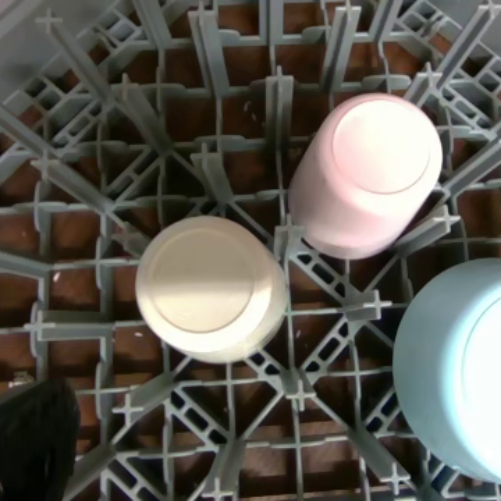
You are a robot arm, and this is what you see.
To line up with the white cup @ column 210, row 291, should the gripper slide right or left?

left

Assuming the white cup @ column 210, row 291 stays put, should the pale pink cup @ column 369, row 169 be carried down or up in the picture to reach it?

down

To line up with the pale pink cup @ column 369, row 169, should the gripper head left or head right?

right

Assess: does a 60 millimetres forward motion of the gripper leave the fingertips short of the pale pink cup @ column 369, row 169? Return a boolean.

true

